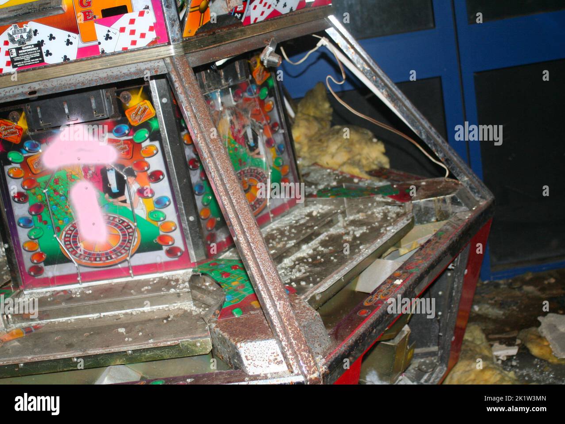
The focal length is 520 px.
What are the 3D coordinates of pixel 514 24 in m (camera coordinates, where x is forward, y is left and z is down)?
(2.66, -1.18, -0.96)

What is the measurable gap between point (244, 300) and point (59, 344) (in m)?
0.55

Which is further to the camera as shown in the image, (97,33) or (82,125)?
(82,125)

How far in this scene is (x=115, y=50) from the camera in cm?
138

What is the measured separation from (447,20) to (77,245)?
6.98ft

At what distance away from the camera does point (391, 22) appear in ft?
9.14

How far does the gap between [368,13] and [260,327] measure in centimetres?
205

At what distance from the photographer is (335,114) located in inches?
121

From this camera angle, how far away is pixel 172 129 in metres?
1.66

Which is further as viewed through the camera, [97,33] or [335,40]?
[335,40]

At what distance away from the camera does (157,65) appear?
4.58 ft

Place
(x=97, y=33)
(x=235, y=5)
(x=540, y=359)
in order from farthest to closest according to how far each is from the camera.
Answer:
1. (x=540, y=359)
2. (x=235, y=5)
3. (x=97, y=33)

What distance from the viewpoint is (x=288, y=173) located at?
7.16ft

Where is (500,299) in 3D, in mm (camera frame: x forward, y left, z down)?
(2977, -1244, 500)

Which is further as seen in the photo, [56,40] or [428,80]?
[428,80]

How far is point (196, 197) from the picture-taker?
1.76 metres

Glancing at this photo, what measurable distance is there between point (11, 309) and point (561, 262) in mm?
2886

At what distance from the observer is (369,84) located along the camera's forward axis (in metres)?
2.03

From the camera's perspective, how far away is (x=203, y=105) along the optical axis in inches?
55.0

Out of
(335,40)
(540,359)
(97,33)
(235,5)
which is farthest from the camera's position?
(540,359)

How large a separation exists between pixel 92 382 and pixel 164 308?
29 cm

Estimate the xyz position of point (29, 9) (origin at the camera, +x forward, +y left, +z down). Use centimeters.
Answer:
(139, 68, -54)

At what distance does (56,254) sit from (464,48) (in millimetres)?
2224
